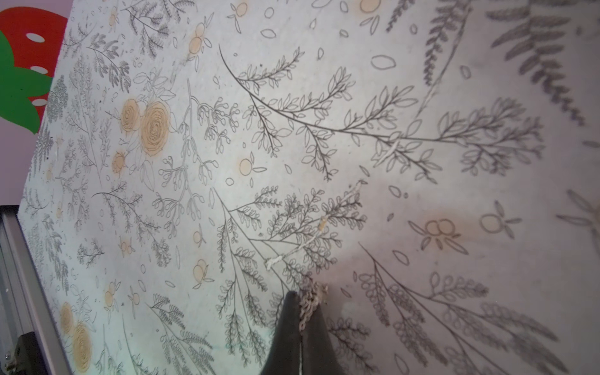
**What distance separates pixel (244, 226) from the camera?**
12.1 centimetres.

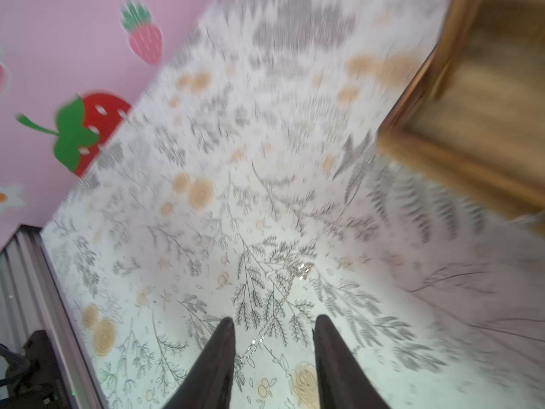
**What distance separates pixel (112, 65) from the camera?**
41.4 centimetres.

